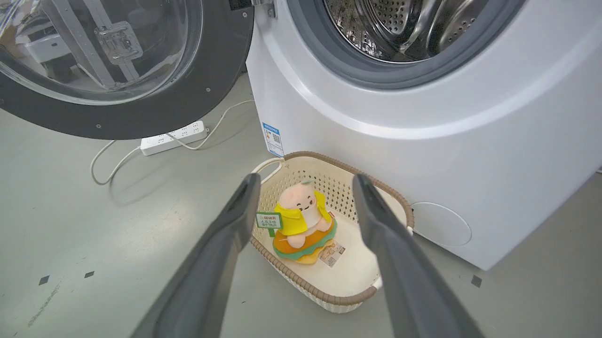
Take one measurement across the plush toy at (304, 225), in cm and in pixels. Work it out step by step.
True size ≈ 16.9 cm
Edges: (304, 263), (306, 181)
Size in pixels = √((306 − 304)² + (263 − 181)²) = 82 px
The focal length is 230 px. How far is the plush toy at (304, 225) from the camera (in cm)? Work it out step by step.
Depth = focal length × true size ÷ size in pixels = 230 × 16.9 ÷ 82 = 47.4 cm
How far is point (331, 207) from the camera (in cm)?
56.3
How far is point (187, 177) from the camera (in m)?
0.735
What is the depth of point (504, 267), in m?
0.445
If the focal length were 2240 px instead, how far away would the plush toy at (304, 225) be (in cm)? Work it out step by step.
Depth = focal length × true size ÷ size in pixels = 2240 × 16.9 ÷ 82 = 461.7 cm
